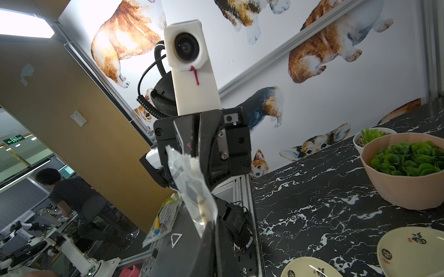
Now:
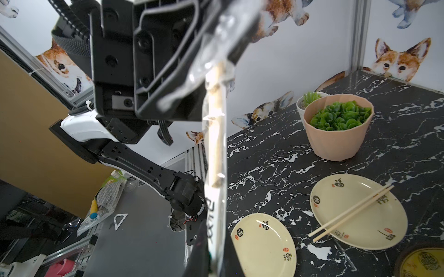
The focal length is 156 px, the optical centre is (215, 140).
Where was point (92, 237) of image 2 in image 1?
[154, 251]
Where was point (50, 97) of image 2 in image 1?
[136, 133]
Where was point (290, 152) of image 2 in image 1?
[349, 192]
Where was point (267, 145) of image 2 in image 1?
[320, 182]
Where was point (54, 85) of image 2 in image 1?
[142, 128]
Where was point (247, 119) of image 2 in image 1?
[296, 152]
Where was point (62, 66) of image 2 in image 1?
[148, 115]
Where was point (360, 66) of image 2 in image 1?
[442, 92]
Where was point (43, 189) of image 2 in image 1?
[121, 202]
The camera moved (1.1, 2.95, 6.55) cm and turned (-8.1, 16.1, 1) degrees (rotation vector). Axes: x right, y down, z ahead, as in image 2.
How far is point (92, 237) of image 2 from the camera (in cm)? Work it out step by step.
Same point in image 1: (154, 251)
Lens distortion: small, but non-square pixels can throw off triangulation
Depth ≈ 61.7 cm
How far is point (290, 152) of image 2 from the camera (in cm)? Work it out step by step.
Same point in image 1: (349, 192)
Lens distortion: small
With the camera's turn undone = (349, 192) rotated by (8.1, -16.1, -1) degrees = (284, 160)
Parallax in y = 160 - 152 = 8 px, too small to triangulate
Depth ≈ 49.8 cm
